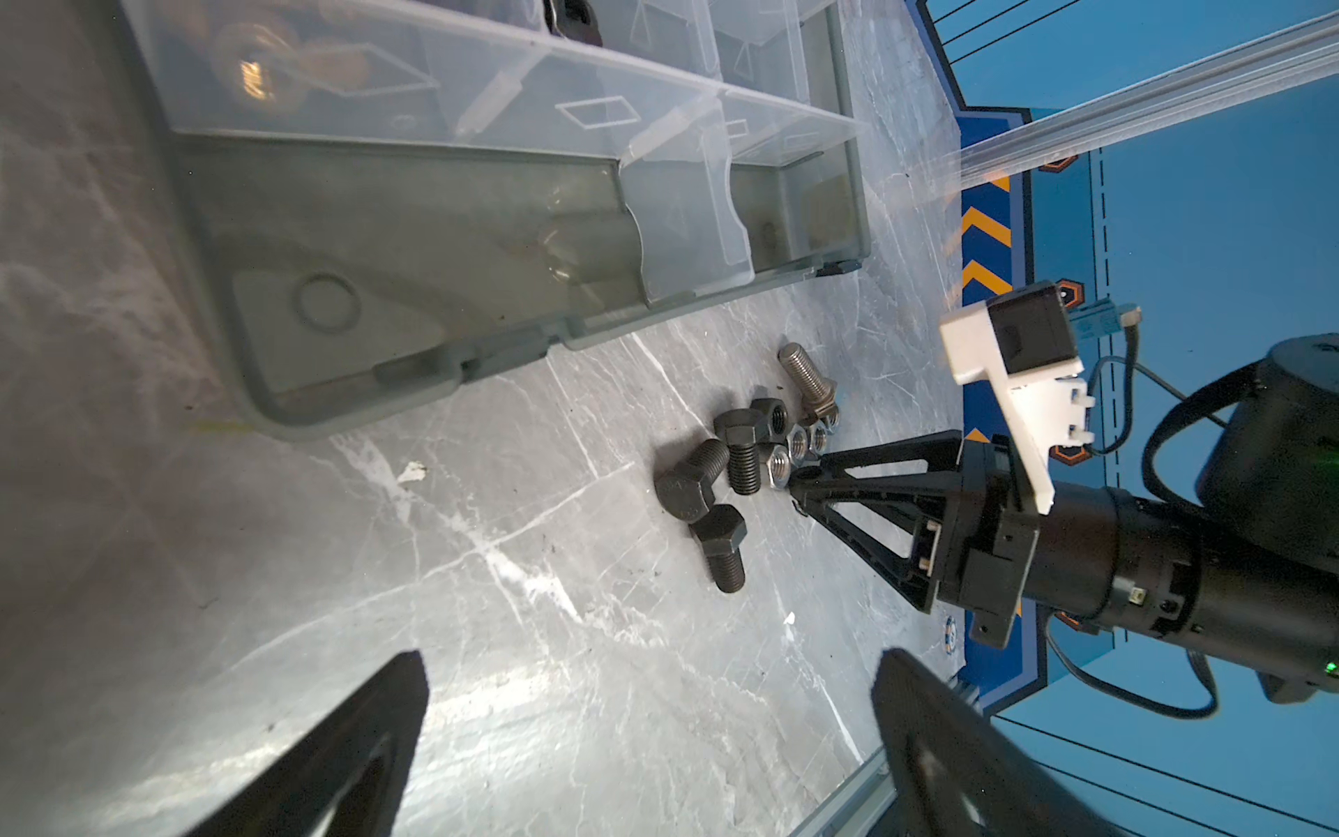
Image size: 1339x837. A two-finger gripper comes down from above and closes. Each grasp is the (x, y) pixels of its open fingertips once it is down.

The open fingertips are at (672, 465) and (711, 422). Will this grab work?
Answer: No

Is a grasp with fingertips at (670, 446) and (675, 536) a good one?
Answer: Yes

